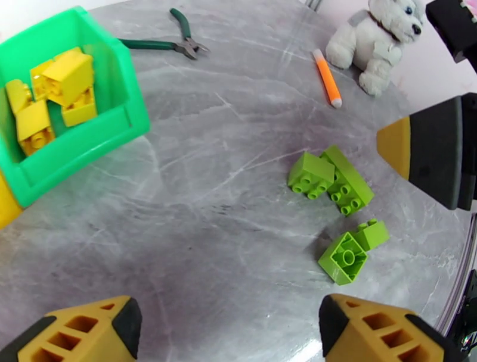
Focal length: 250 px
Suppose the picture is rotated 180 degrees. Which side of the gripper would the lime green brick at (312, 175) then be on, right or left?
Left.

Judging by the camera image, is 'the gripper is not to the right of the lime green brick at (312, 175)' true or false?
True.

